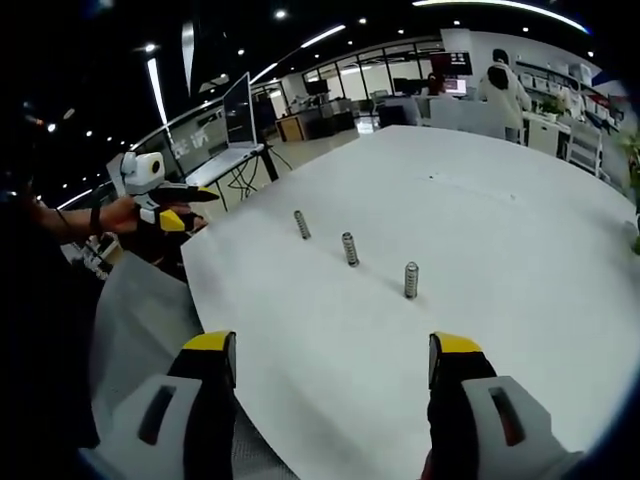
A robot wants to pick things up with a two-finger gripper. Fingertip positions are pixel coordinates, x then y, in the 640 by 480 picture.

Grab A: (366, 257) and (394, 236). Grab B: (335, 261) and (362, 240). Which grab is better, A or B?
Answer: B

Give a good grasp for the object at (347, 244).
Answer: [[331, 258], [369, 244]]

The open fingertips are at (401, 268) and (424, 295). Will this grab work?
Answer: Yes

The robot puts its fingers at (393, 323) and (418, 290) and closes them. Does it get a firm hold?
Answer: No

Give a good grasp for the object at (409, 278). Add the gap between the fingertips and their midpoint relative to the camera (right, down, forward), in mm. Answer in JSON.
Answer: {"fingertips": [[389, 281], [433, 281]], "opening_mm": 55, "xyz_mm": [99, 45, 242]}

